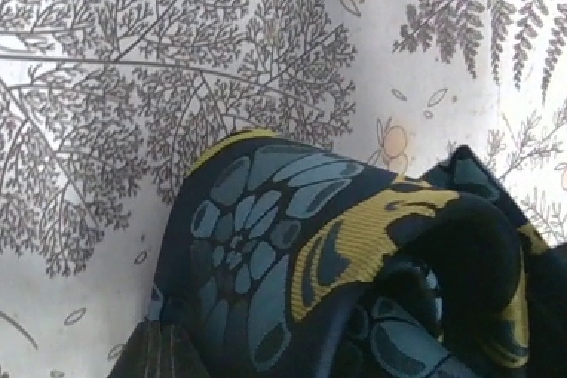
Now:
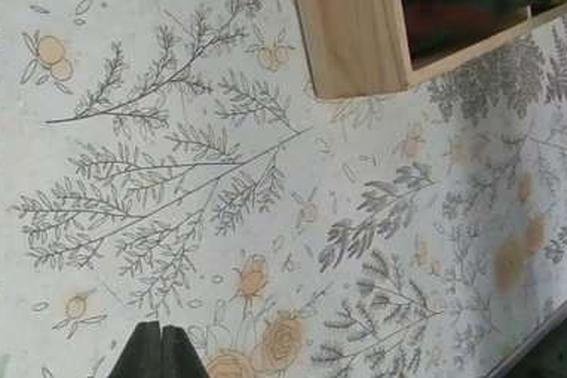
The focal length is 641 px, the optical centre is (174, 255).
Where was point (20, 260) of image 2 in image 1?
hidden
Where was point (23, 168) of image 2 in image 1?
hidden
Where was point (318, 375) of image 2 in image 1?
out of view
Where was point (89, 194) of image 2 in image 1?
hidden
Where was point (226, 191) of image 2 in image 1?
hidden
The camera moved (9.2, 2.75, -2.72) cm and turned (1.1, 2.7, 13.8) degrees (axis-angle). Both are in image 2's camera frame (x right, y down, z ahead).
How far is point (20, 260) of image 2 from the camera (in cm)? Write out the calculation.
In image 1: hidden, so can't triangulate
Depth by eye ≈ 22.5 cm
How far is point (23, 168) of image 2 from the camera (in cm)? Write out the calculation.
In image 1: hidden, so can't triangulate
Depth by eye ≈ 22.3 cm
